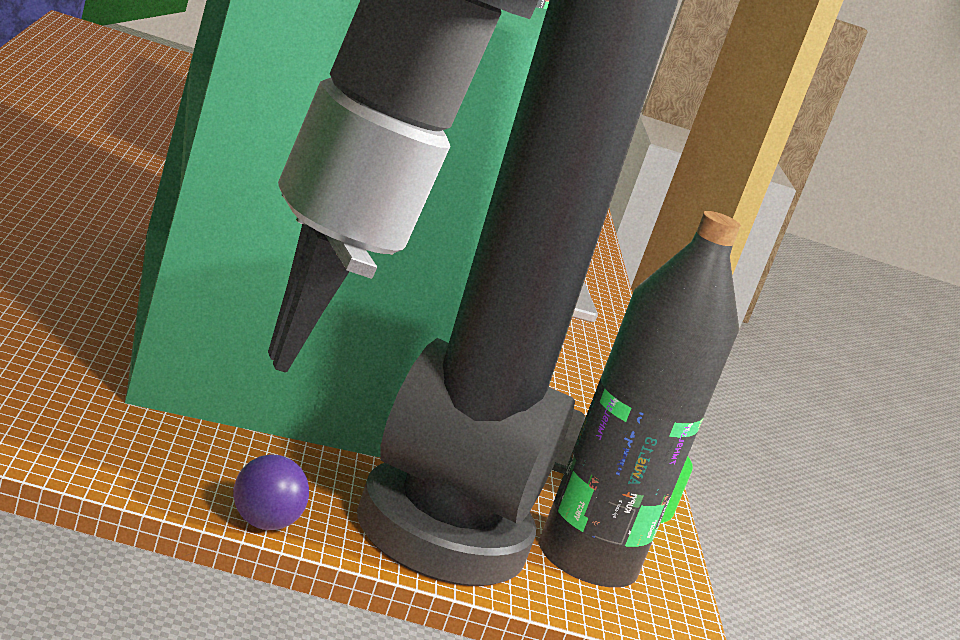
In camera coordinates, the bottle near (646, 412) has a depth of 4.0 feet.
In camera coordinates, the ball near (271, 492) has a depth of 3.8 feet.
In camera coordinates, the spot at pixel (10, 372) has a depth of 4.3 feet.
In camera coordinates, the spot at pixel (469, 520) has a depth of 4.0 feet.
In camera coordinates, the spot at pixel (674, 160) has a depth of 14.2 feet.
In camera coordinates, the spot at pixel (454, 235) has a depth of 4.2 feet.
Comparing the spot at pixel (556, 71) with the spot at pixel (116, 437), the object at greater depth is the spot at pixel (116, 437).
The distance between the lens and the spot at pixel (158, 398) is 4.3 feet.
